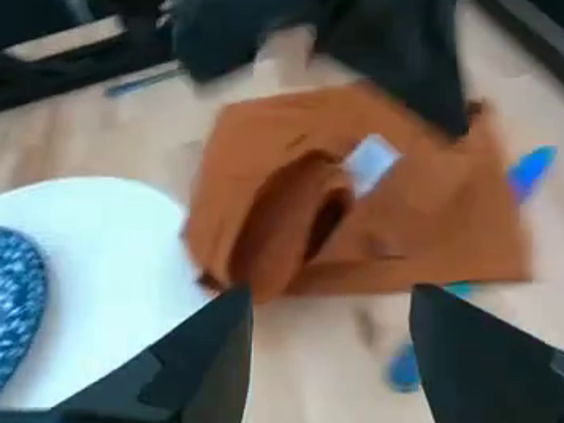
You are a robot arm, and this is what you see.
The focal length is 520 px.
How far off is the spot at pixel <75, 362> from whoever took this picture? 34.3 centimetres
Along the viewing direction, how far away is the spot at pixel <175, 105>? 55.0 centimetres
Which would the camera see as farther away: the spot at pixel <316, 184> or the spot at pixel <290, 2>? the spot at pixel <316, 184>
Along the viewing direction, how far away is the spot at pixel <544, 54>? 46.4 centimetres
